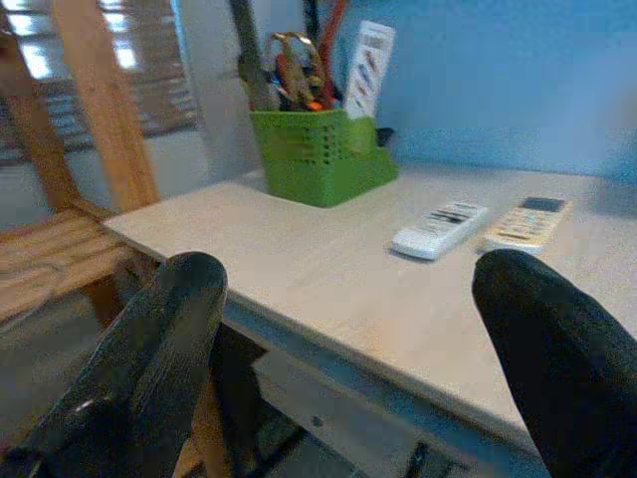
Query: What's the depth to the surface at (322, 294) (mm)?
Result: 359 millimetres.
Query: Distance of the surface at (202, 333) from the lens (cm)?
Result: 8.0 centimetres.
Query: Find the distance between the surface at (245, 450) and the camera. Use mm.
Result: 823 millimetres.
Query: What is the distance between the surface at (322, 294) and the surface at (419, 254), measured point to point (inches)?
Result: 4.1 inches.
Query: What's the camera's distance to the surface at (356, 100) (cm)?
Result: 52.7 centimetres.
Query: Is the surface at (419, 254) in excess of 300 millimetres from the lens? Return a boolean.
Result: True
